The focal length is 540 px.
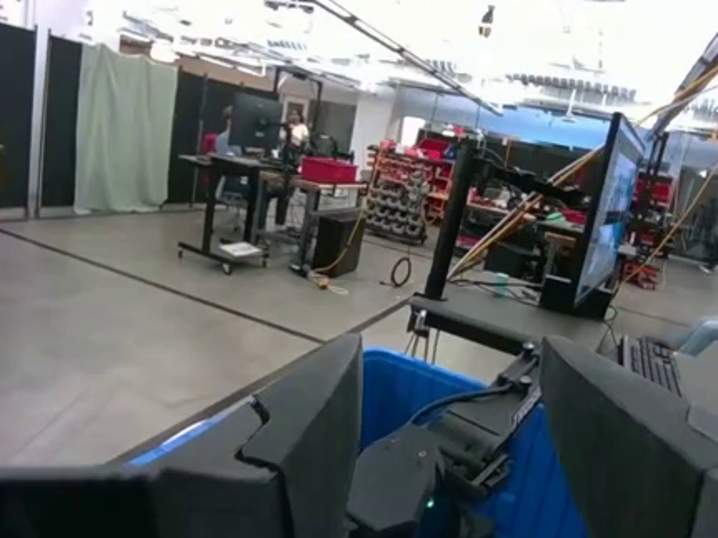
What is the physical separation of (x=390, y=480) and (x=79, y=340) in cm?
268.7

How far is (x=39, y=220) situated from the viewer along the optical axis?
4.378 metres

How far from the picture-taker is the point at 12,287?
3.138 m

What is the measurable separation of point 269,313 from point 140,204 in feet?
8.354

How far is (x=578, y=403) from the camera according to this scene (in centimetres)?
8.5

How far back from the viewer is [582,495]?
0.084m

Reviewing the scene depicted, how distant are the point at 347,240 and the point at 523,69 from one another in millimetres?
2323

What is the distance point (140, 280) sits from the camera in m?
3.462

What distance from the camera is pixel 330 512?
8.0 cm

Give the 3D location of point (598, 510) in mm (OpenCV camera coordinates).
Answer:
(36, 37, 79)

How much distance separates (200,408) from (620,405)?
2.359 m

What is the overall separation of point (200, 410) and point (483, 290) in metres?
1.331

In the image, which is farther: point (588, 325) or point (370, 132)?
point (370, 132)

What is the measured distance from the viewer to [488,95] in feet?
16.482

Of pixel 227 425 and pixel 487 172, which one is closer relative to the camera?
pixel 227 425

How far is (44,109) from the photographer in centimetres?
429.5

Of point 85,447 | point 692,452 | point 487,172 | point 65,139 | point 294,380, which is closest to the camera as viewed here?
point 692,452

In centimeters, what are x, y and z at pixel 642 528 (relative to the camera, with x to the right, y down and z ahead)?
(3.7, 3.4, 6.8)

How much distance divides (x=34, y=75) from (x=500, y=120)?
3.869 m

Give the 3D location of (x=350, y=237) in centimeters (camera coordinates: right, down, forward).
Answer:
(-5.5, -25.3, 431.5)

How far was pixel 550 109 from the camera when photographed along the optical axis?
484.8 centimetres

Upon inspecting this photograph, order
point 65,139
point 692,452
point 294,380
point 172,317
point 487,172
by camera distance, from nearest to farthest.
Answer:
point 692,452 < point 294,380 < point 487,172 < point 172,317 < point 65,139
